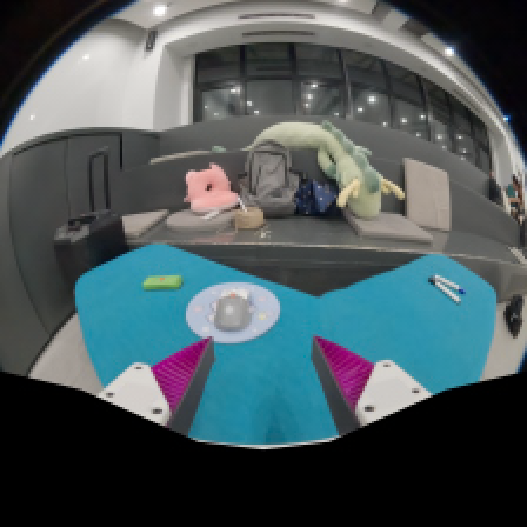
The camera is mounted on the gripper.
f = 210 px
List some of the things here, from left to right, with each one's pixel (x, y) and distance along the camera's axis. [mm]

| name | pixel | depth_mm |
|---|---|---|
| gray seat cushion | [137, 224] | 1012 |
| green eraser | [156, 281] | 490 |
| gray seat cushion | [189, 222] | 980 |
| pink plush neck pillow | [208, 189] | 1223 |
| gray computer mouse | [234, 311] | 363 |
| round blue mouse pad | [267, 307] | 428 |
| gray backpack | [269, 182] | 1063 |
| dark blue bag | [314, 198] | 1072 |
| green dragon plush toy | [339, 158] | 974 |
| gray seat cushion | [391, 227] | 878 |

